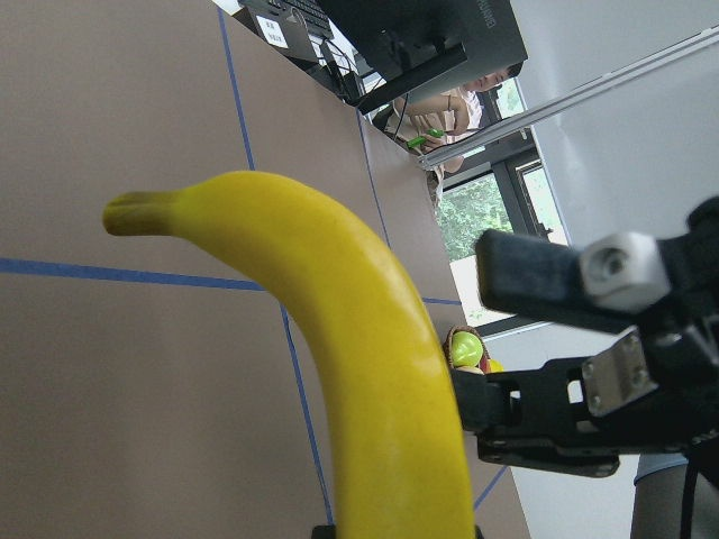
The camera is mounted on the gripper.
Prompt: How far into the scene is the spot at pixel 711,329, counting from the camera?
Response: 13.3 centimeters.

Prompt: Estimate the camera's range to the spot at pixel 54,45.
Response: 43.3 centimeters.

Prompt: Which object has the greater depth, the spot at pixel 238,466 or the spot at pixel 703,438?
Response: The spot at pixel 238,466.

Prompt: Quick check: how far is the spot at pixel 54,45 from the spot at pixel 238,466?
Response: 39.6 centimeters.

